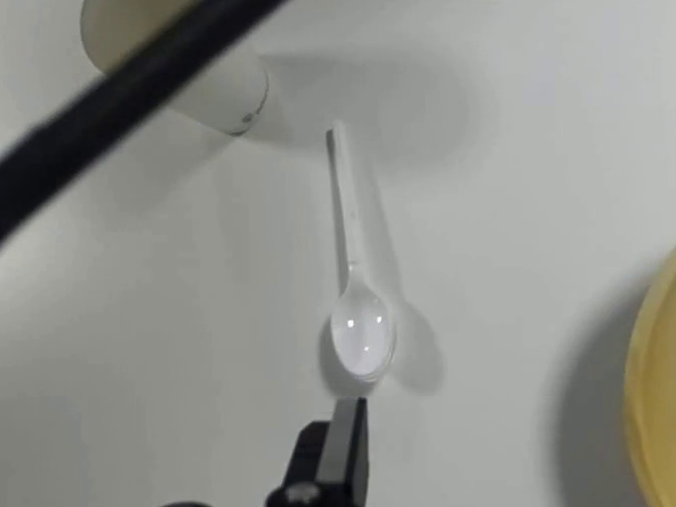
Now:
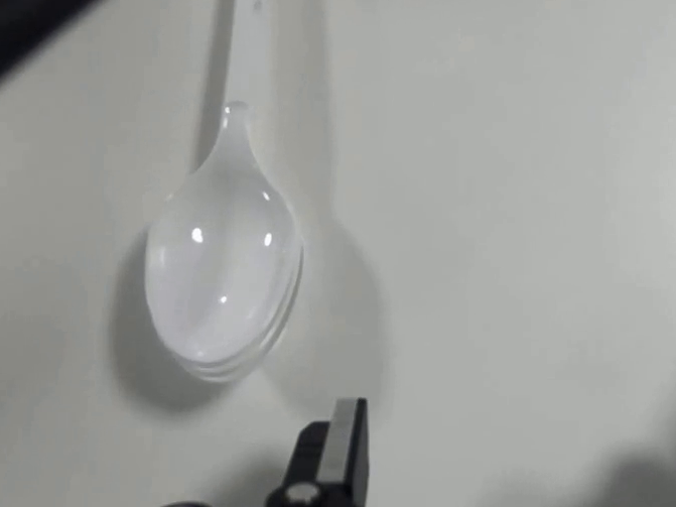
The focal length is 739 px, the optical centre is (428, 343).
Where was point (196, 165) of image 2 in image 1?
[341, 293]
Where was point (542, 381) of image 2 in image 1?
[519, 358]
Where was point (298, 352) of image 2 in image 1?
[404, 367]
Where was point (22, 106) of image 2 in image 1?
[256, 278]
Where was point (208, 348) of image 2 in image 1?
[364, 368]
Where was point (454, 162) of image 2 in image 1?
[458, 263]
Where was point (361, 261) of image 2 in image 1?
[424, 319]
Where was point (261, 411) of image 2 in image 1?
[393, 398]
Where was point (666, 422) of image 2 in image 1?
[581, 366]
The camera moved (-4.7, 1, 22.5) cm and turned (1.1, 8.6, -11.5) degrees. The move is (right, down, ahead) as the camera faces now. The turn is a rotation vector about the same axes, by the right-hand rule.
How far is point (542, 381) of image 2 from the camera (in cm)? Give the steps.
Match in image 1: (519, 358)
Lens distortion: small
Without the rotation = (519, 358) rotated by (-1.1, -8.6, 11.5) degrees = (402, 379)
Parallax in x = 402 - 542 = -140 px
Pixels from centre = 402 - 428 = -26 px
Depth = (focal length · move right - pixels from centre · move ahead) / parallax = (739 · (-4.7) - (-26) · 22.5) / (-140) = (-3473.3 - (-585)) / (-140) = -2888.3 / (-140) = 20.6 cm
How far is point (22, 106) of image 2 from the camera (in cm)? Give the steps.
Match in image 1: (256, 278)
Lens distortion: small
Without the rotation = (256, 278) rotated by (-1.1, -8.6, 11.5) degrees = (151, 244)
Parallax in y = 244 - 106 = 138 px
Pixels from centre = 244 - 343 = -99 px
Depth = (focal length · move down - pixels from centre · move ahead) / parallax = (739 · 1 - (-99) · 22.5) / 138 = (739 - (-2227.5)) / 138 = 2966.5 / 138 = 21.5 cm
